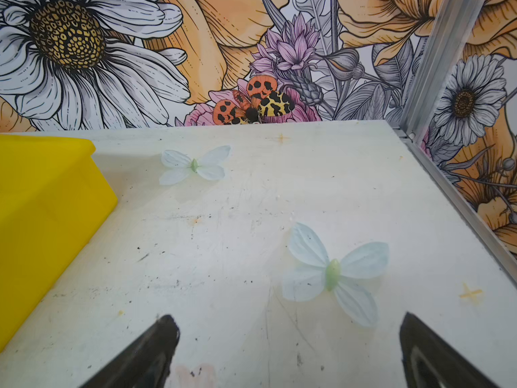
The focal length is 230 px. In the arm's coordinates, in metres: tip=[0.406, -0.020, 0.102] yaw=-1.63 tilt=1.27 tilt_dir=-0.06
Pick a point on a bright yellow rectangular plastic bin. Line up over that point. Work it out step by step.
Bright yellow rectangular plastic bin: pixel (43, 199)
Going straight down, the gripper lands at: (286, 374)
Offset right in the image ≈ -0.200 m
Offset up in the image ≈ 0.100 m
Image right, in the arm's axes = (cos(yaw), sin(yaw)) = (cos(-1.63), sin(-1.63)) = (-0.059, -0.998)
Image up, in the arm's axes = (-sin(yaw), cos(yaw)) = (0.998, -0.059)
Move = offset right × image right + offset up × image up = -0.200 × (-0.059, -0.998) + 0.100 × (0.998, -0.059) = (0.112, 0.194) m
Target = tip + move = (0.406, -0.020) + (0.112, 0.194) = (0.518, 0.174) m
Length of the move = √(0.112² + 0.194²) = 0.224 m
Already lined up (within 0.02 m)? 0.224 ≥ 0.02, so no
